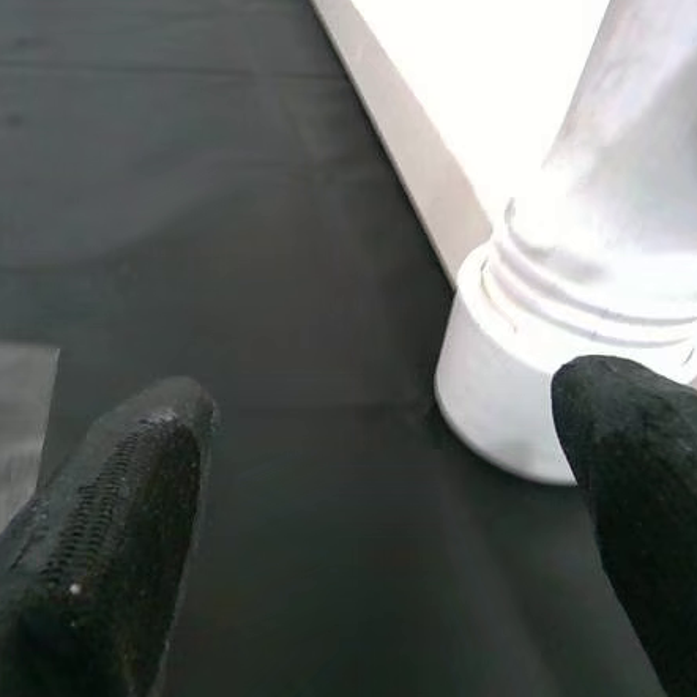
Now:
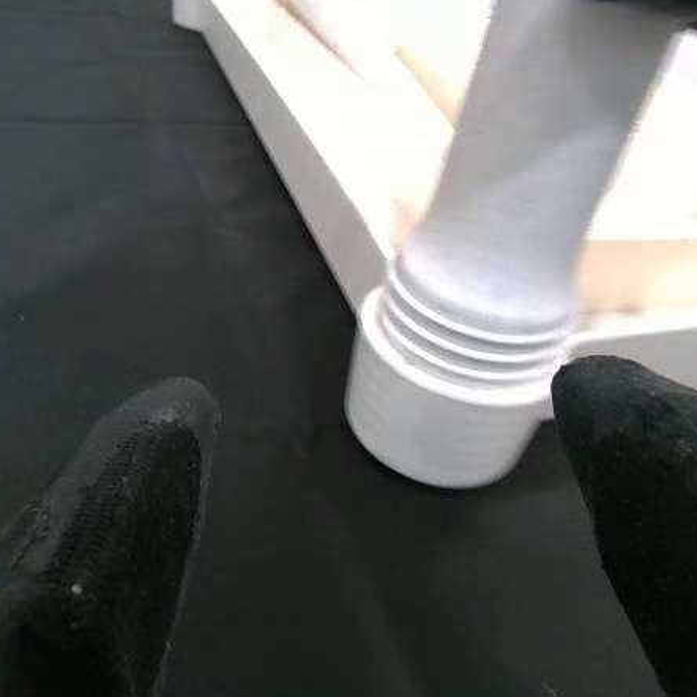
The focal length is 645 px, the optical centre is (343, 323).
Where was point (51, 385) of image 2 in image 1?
[152, 341]
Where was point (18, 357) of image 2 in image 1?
[119, 309]
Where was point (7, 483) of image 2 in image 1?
hidden
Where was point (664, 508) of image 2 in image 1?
on the gripper
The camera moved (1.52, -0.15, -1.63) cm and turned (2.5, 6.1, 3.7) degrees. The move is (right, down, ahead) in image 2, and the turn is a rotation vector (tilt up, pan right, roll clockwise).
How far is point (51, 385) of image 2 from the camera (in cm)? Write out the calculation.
Match in image 1: (152, 341)
Lens distortion: small
Without the rotation = (152, 341) rotated by (-2.5, -6.1, -3.7) degrees = (77, 386)
Disparity in x = 77 − 51 = 26 px
Pixels from centre = 77 − 343 = -266 px
Depth = (focal length × move right − pixels from centre × move ahead) ÷ disparity = (645 × 1.52 − (-266) × (-1.63)) ÷ 26 = (980.4 − 433.58) ÷ 26 = 546.82 ÷ 26 = 21.0 cm
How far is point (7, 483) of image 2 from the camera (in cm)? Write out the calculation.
Match in image 1: hidden, so can't triangulate
Estimated depth ≈ 18.0 cm
